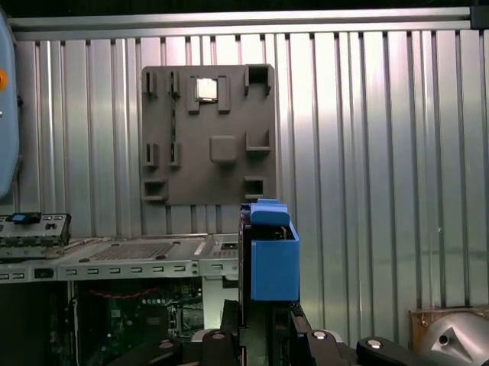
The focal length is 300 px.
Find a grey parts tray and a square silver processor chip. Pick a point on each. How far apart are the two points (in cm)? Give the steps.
Grey parts tray: at (191, 173), depth ≈ 46.8 cm
Square silver processor chip: at (206, 87), depth ≈ 45.9 cm
Difference in the image plane ≈ 13.3 cm
Depth difference = 46.8 - 45.9 = 0.9 cm
Total distance = sqrt(difference in the image plane^2 + depth difference^2) = sqrt(13.3^2 + 0.9^2) = 13.3 cm
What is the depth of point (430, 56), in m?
0.484
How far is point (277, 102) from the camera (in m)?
0.479
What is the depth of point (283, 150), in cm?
47.8
